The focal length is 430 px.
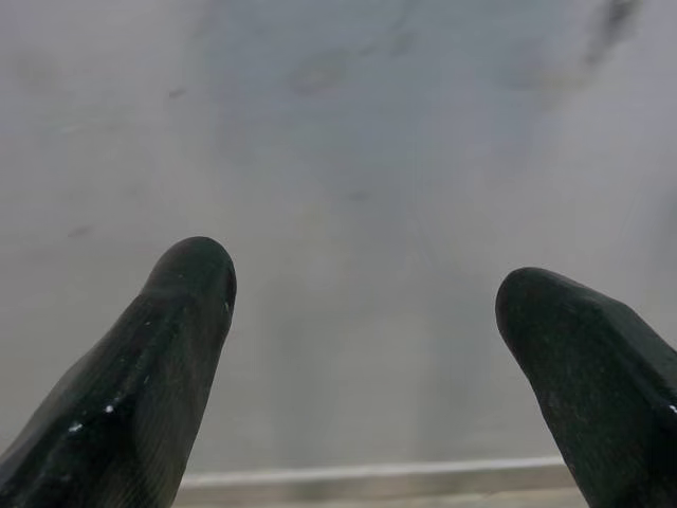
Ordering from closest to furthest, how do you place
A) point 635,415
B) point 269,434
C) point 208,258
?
1. point 635,415
2. point 208,258
3. point 269,434

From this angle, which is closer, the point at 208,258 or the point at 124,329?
the point at 124,329

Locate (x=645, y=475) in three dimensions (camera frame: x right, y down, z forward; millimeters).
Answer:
(43, 31, 61)

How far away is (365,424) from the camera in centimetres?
81.9

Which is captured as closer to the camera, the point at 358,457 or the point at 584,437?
the point at 584,437

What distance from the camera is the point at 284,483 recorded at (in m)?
0.862

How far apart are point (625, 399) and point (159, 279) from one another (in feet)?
0.261

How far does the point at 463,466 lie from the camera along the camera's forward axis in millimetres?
863

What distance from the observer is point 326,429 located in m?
0.820

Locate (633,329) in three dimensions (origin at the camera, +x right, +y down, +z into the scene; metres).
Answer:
(0.047, 0.012, 0.069)

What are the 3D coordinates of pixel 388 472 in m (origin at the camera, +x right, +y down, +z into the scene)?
(0.096, 0.435, 0.863)

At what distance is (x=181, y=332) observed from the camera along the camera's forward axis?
0.226 ft

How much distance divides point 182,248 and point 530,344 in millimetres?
78

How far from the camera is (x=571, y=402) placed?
7.5 cm

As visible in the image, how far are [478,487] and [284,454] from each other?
407 millimetres

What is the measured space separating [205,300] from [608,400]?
0.229 ft

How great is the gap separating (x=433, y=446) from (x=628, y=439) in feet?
2.844

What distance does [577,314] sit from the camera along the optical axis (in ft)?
0.249

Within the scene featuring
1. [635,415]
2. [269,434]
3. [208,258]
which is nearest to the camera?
[635,415]

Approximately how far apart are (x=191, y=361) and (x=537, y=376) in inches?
2.65

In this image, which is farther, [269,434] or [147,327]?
[269,434]

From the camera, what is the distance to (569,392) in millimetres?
76

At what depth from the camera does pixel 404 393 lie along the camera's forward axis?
79.2 cm
